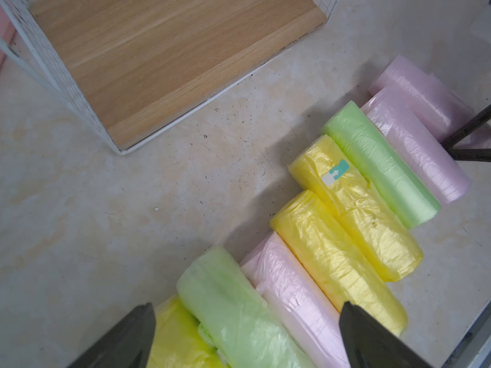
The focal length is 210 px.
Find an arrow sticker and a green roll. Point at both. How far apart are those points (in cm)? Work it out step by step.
Arrow sticker: at (335, 173), depth ≈ 18.3 cm
Green roll: at (349, 128), depth ≈ 19.6 cm
Gap across the image ≈ 4.6 cm
Depth gap = 19.6 - 18.3 = 1.3 cm
Distance = sqrt(gap across the image^2 + depth gap^2) = sqrt(4.6^2 + 1.3^2) = 4.8 cm
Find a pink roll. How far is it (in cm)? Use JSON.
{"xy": [272, 269], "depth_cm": 17.1}
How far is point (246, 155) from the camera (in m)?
0.227
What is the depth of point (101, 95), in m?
0.210
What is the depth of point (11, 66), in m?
0.217
